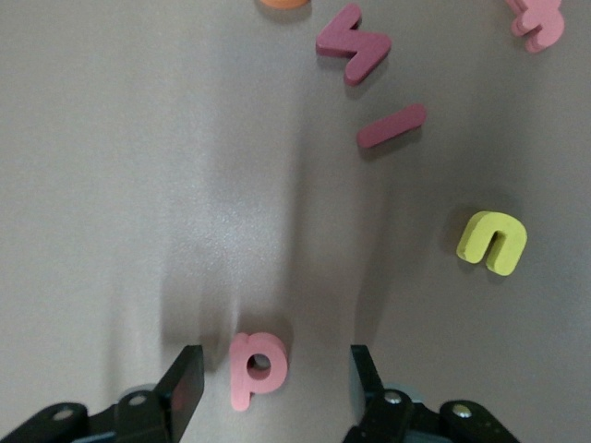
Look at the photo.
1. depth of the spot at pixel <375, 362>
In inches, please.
6 in or so.
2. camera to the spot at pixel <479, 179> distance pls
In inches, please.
6 in.
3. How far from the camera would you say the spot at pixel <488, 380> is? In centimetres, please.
16 cm or so.
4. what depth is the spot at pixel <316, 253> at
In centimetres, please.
Depth: 16 cm.
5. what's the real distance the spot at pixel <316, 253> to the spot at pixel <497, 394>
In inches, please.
Close to 4 in.
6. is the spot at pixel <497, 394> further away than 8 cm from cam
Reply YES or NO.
YES
